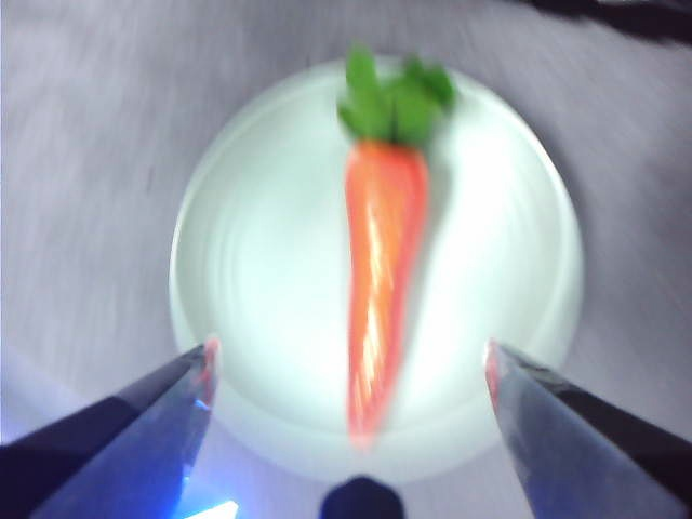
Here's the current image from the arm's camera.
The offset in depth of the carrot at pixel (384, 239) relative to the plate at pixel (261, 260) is -2 inches.
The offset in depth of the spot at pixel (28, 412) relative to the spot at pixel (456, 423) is 3 inches.
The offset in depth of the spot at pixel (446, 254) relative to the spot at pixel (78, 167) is -3 inches.
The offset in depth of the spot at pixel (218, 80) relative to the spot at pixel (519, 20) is 2 inches.
